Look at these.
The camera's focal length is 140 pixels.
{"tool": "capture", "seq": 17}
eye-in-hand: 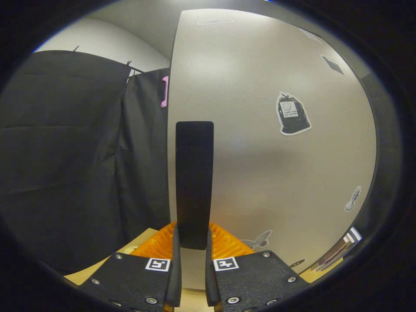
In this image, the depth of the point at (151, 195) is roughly 95 centimeters.
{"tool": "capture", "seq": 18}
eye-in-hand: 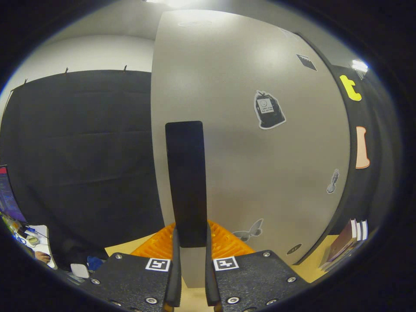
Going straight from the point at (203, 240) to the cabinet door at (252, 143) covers 12 centimeters.
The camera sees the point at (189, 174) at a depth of 11 centimeters.
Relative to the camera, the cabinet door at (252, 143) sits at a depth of 15 centimeters.
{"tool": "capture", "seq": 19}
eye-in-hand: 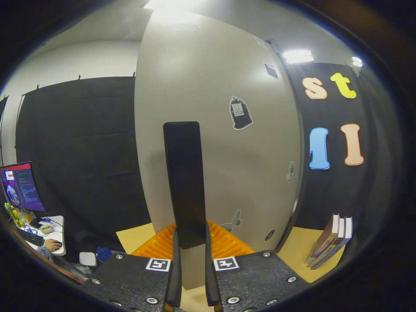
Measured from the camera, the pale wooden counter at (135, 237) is 62 centimeters away.
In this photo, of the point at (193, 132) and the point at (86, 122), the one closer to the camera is the point at (193, 132).
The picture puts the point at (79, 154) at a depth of 59 centimeters.
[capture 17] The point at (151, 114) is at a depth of 97 centimeters.
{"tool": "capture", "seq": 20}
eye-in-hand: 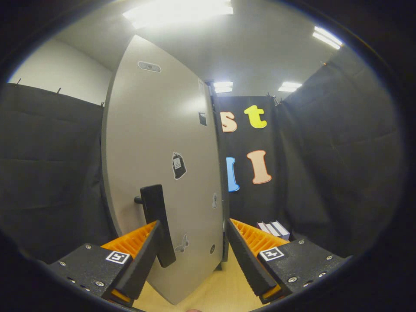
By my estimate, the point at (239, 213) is 113 centimeters from the camera.
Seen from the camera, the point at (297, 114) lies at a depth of 101 centimeters.
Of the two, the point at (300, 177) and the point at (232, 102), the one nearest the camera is the point at (300, 177).
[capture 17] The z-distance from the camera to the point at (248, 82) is 13 centimeters.
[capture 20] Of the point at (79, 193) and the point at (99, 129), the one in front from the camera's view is the point at (79, 193).
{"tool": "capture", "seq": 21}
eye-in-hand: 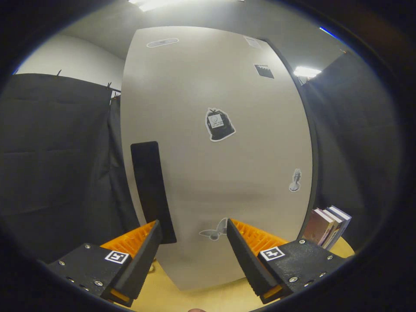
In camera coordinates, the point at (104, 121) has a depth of 92 centimeters.
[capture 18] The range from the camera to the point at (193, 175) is 11 centimeters.
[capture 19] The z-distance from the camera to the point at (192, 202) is 12 centimeters.
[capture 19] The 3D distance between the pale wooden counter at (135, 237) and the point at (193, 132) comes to 86 centimeters.
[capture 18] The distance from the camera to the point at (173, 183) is 11 centimeters.
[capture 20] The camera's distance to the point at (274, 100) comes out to 136 centimeters.
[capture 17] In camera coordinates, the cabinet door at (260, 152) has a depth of 13 centimeters.
